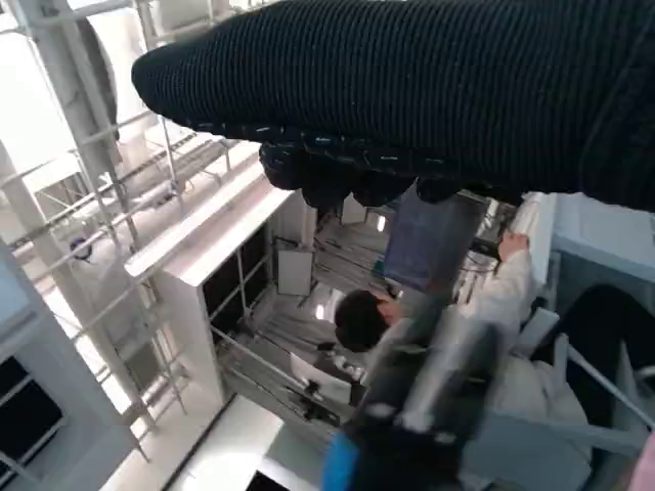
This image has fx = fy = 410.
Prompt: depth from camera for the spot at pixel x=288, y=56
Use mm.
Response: 74 millimetres.

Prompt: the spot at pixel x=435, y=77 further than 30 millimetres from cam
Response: Yep.

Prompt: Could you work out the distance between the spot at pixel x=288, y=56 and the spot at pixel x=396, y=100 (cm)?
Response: 2.1 centimetres.

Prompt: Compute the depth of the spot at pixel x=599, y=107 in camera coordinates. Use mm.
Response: 56 millimetres.

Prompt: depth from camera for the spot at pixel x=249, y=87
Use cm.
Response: 7.8 centimetres.

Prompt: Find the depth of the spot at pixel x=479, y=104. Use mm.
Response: 64 millimetres.

